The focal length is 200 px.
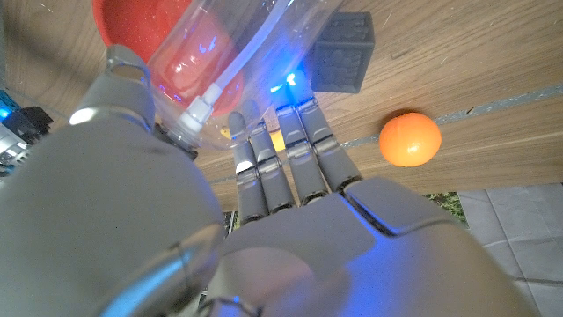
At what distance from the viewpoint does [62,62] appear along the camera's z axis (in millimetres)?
341

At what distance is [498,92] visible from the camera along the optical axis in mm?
253

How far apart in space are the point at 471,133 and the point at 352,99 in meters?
0.202

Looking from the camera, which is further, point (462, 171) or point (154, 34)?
point (462, 171)

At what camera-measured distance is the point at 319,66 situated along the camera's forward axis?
0.208 metres

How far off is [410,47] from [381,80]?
0.152ft

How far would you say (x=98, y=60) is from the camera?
32.2 cm

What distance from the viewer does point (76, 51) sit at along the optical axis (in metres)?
0.313

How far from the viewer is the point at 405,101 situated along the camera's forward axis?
0.939 feet

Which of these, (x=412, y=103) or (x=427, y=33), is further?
(x=412, y=103)

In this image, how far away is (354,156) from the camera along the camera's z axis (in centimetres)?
41.5

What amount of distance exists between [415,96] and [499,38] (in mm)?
86

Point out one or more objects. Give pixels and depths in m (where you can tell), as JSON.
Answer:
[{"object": "orange", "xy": [410, 139], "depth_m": 0.269}, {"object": "red bowl", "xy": [131, 22], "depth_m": 0.206}, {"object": "bottle", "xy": [238, 62]}]

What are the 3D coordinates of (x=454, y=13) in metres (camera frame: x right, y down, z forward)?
(0.176, -0.136, 0.195)

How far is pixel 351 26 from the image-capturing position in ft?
0.648

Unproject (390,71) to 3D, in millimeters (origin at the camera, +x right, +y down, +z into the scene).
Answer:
(146, -108, 254)

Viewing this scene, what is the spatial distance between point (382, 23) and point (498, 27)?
111 mm

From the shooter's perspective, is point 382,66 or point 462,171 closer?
point 382,66
